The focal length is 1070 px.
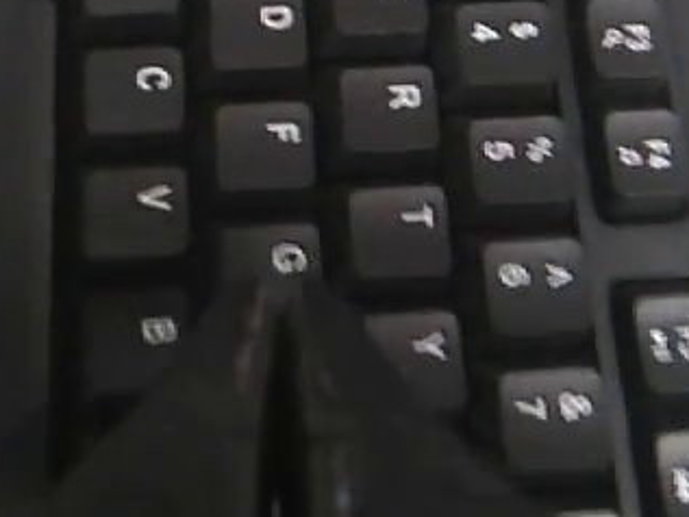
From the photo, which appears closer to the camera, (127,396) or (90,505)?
(90,505)

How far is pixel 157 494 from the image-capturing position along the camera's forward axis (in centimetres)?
7.4

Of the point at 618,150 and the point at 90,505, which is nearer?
the point at 90,505

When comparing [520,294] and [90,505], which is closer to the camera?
[90,505]

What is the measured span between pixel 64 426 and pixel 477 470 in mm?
80

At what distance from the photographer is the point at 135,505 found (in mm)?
72

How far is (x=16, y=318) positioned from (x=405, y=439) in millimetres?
79

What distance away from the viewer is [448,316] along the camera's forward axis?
15.4 cm

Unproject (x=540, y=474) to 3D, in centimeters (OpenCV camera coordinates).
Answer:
(2.6, 2.9, 15.2)

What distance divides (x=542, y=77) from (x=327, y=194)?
0.123ft

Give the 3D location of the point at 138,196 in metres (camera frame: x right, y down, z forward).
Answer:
(-0.029, -0.009, 0.151)

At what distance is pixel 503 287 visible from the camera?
15.6cm

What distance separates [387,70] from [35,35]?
5.3 centimetres

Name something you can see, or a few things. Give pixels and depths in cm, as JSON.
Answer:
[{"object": "keyboard", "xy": [290, 7], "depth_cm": 15.9}]

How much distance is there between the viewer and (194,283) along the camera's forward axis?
0.151m

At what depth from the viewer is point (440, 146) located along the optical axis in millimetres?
160

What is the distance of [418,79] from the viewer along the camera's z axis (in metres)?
0.160

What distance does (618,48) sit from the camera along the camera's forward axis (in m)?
0.165
